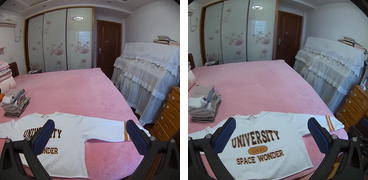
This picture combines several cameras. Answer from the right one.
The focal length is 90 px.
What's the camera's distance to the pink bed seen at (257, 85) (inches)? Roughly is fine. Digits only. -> 32
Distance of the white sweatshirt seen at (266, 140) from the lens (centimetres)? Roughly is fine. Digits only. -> 39
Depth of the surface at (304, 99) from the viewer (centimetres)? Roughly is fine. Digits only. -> 71
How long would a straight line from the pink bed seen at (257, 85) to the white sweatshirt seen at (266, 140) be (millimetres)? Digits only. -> 544
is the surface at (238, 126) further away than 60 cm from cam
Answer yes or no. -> No
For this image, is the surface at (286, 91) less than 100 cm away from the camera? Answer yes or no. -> Yes
